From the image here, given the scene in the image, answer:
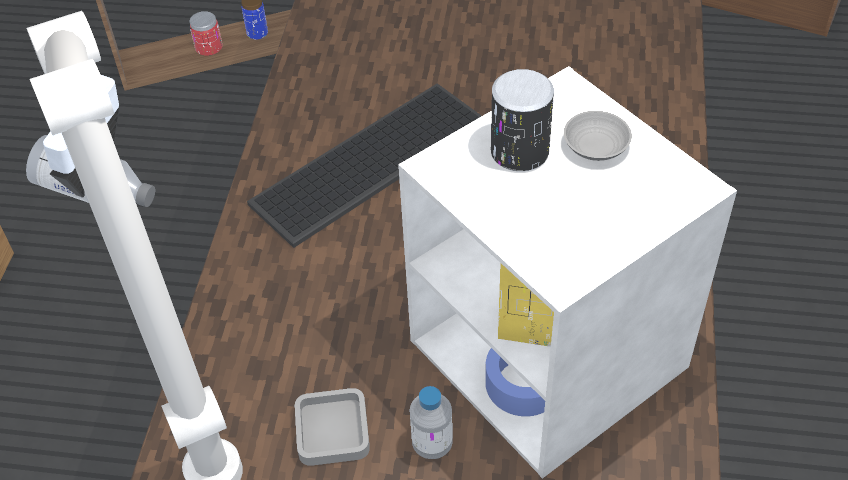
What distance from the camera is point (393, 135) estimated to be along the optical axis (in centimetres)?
195.1

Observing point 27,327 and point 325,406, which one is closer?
point 325,406

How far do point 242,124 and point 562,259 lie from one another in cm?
177.3

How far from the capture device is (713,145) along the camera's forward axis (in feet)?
9.178

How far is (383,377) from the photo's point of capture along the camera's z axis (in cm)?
164.2

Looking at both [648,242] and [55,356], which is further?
[55,356]

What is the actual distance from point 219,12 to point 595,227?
2162 millimetres

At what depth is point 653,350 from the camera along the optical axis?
4.913 feet

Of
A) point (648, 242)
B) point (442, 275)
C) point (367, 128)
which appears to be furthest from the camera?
point (367, 128)

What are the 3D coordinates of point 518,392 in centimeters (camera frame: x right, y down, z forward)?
(13.3, 21.5, 155.1)

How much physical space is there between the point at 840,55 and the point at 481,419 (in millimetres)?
1923

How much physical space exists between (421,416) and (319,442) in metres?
0.176

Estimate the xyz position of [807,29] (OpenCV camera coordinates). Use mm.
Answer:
(1070, -587, 3069)

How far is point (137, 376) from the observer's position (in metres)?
2.397

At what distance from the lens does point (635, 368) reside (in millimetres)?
1495

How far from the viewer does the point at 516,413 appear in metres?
1.578

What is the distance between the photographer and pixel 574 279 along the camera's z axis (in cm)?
126.2
